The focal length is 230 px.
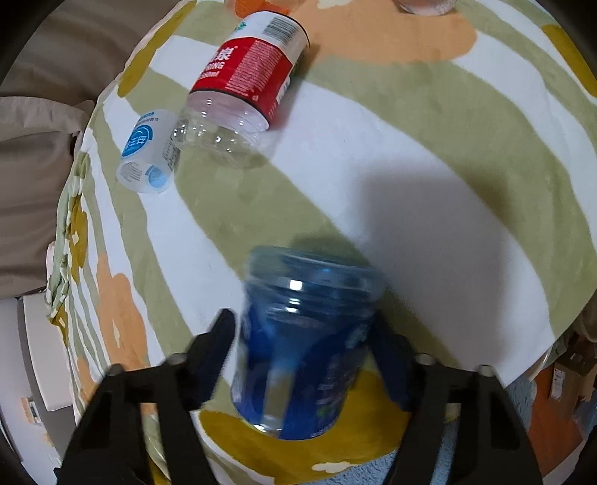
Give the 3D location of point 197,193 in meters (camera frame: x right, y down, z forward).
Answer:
(-0.086, -0.051, 0.177)

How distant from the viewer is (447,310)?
0.327 feet

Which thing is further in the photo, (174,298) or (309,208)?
(174,298)

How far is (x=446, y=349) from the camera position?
9.8 centimetres

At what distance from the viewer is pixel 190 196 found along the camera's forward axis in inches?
7.13

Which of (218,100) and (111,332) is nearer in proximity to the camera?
(218,100)

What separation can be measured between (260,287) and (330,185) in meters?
0.07

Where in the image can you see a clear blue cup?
(306, 343)

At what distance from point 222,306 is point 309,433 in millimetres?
111

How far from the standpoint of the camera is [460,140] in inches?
3.70

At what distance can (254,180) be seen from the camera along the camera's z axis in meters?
0.15

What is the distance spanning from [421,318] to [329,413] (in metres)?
0.07

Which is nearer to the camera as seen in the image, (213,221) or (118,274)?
(213,221)

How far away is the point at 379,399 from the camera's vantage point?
0.11m

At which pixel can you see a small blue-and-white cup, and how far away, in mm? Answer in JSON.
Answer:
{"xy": [147, 153], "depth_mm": 166}

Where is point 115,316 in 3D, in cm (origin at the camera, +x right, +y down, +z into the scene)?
(-30.3, 10.6, 27.8)

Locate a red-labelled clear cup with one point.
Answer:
[243, 86]

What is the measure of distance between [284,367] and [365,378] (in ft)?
0.21

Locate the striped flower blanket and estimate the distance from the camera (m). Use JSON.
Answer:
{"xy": [429, 179], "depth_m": 0.105}

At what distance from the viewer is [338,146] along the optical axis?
5.00 inches

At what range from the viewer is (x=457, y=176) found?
0.318 ft
